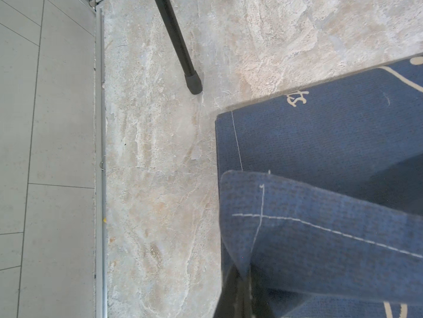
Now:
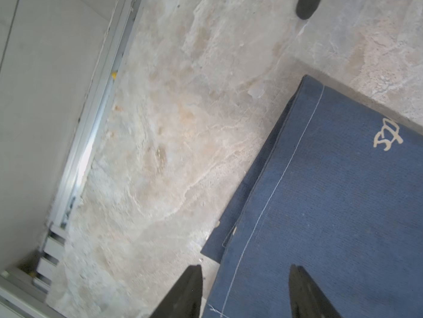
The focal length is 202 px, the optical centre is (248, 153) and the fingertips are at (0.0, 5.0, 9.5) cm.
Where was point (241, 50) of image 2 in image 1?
[173, 137]
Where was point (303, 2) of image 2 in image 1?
[190, 85]
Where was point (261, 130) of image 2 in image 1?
[214, 176]
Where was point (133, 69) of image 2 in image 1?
[113, 203]
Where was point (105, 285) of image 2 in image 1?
out of view
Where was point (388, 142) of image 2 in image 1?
[300, 98]
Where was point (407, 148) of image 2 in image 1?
[316, 91]
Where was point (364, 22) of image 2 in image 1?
[234, 67]
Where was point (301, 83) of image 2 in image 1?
[216, 121]
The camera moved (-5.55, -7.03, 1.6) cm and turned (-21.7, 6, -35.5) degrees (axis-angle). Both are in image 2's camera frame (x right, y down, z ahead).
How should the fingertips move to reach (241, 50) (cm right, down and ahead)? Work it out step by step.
Match in image 1: (173, 137)
Lens distortion: small, but non-square pixels can throw off triangulation
Depth by eye ~ 20.0 cm
Right of the camera ~ -0.7 cm
Down from the camera ~ -9.6 cm
Offset = (right, down, depth) - fingertips = (-0.7, -9.6, 20.0) - (0.0, 5.0, 9.5) = (-0.7, -14.6, 10.5) cm
Between the fingers? no
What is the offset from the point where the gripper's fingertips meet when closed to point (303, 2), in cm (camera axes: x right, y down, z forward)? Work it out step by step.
Match in image 1: (190, 85)
Lens distortion: small, but non-square pixels can throw off triangulation
Depth by eye ~ 17.7 cm
Right of the camera ~ 4.8 cm
Down from the camera ~ -12.4 cm
Offset = (right, down, depth) - fingertips = (4.8, -12.4, 17.7) - (0.0, 5.0, 9.5) = (4.8, -17.4, 8.2) cm
Between the fingers? no
